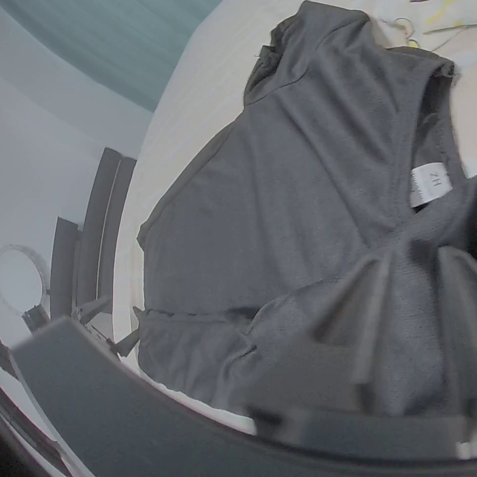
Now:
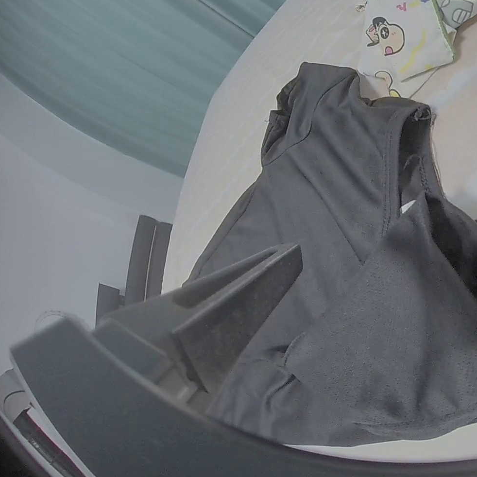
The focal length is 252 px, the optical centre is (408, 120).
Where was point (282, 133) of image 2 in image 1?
[271, 72]
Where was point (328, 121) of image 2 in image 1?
[332, 63]
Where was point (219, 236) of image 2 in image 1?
[185, 177]
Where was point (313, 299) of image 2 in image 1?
[289, 260]
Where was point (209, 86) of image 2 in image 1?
[194, 19]
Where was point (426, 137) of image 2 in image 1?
[446, 97]
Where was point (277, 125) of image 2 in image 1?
[267, 62]
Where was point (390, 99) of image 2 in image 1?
[410, 49]
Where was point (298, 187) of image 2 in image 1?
[284, 132]
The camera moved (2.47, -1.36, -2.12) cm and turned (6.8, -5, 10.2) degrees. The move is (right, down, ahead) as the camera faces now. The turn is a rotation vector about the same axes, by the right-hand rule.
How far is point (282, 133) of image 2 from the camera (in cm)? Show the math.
In image 1: (271, 72)
Lens distortion: too large to triangulate
Depth by eye ≈ 31.9 cm
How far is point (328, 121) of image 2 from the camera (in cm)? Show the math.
In image 1: (332, 63)
Lens distortion: small
With the camera's turn undone = (332, 63) rotated by (-6.8, 5, -10.2) degrees = (350, 106)
Shift in x = 350 - 328 = 22 px
Pixels from centre = 350 - 408 = -58 px
Depth = (focal length · move right - pixels from centre · move ahead) / shift = (252 · 2.47 - (-58) · (-2.12)) / 22 = (622.44 - 122.96) / 22 = 499.48 / 22 = 22.7 cm
